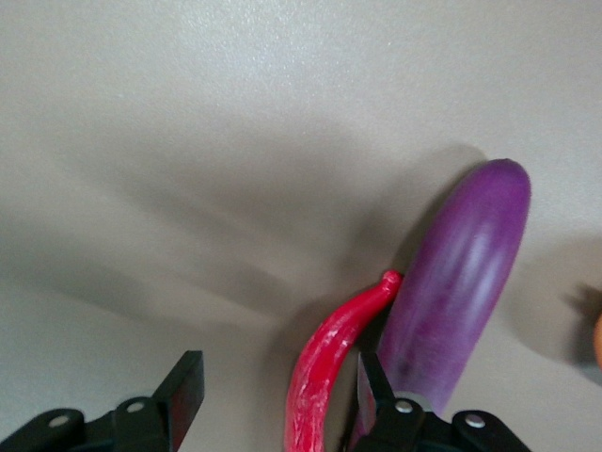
<question>Left or right: which way must the jaws travel to line up with the red chili @ (324, 352)?</question>
<answer>right</answer>
<question>Based on the wrist camera, what up or down move of the end effector aligns it with the red chili @ (324, 352), in cm? Leave out the unit. Use signs: + is down.</question>
<answer>-0.1</answer>
<question>How far is the red chili @ (324, 352) beyond where the jaws currently end, along the gripper axis, in cm? Leave out the unit.</question>
<answer>1.4</answer>
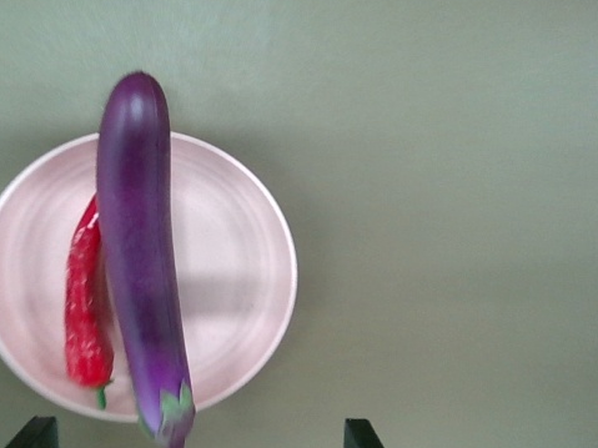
<question>Left or right: which way must the jaws travel to line up with the red chili @ (89, 352)?</question>
<answer>left</answer>
<question>Based on the wrist camera, what up or down move of the end effector aligns it with the pink plate @ (234, 241), in cm? Leave out the unit. Use signs: + is down.</question>
<answer>-5.0</answer>
<question>How far is the pink plate @ (234, 241) beyond where the jaws currently end, along the gripper axis, in cm? Leave out the unit.</question>
<answer>17.5</answer>
